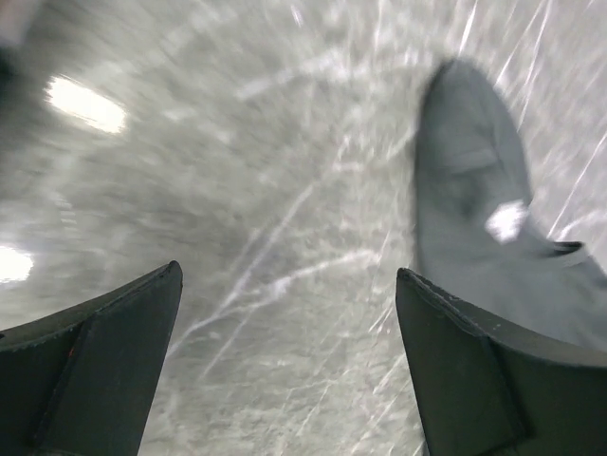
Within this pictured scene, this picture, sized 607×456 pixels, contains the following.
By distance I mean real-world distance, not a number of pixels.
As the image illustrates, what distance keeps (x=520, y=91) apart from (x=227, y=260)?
1.064 feet

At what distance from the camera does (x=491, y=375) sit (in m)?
0.073

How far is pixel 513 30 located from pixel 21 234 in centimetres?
41.3

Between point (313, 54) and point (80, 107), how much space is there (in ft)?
0.476

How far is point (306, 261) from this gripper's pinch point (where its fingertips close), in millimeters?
124

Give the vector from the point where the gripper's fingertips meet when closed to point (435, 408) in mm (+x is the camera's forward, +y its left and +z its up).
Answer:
(-46, -43, -32)

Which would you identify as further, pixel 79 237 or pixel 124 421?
pixel 79 237

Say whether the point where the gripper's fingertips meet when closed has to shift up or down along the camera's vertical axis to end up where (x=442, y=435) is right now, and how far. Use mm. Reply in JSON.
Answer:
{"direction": "down", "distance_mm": 37}

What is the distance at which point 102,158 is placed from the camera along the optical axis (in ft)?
0.650

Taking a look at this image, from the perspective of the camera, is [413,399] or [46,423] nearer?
[46,423]

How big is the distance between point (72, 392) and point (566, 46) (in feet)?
1.628

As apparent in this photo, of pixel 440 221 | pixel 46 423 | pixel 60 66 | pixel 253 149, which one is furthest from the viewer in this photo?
pixel 440 221

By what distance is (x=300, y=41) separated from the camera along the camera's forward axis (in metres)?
0.240

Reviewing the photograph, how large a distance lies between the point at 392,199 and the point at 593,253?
0.372m

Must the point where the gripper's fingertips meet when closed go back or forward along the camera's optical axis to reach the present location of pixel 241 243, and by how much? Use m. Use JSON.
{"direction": "forward", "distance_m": 0.096}

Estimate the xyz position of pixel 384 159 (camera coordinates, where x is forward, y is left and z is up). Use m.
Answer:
(0.291, -0.065, 0.056)

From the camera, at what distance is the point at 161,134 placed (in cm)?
21.0

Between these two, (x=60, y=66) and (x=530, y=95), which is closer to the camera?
(x=60, y=66)

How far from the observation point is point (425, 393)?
0.112m

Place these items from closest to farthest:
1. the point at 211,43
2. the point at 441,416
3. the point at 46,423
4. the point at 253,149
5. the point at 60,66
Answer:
1. the point at 46,423
2. the point at 441,416
3. the point at 60,66
4. the point at 211,43
5. the point at 253,149

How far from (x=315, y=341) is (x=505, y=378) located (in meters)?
0.232

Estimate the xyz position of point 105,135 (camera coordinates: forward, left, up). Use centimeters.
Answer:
(19.7, 10.5, 5.1)

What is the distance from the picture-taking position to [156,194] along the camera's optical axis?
21.5 cm

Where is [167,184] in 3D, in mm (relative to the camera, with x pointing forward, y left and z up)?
(217, 79, 27)

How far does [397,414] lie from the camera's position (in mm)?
355

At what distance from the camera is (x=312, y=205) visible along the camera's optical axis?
267mm

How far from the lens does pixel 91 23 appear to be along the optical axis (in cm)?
18.5
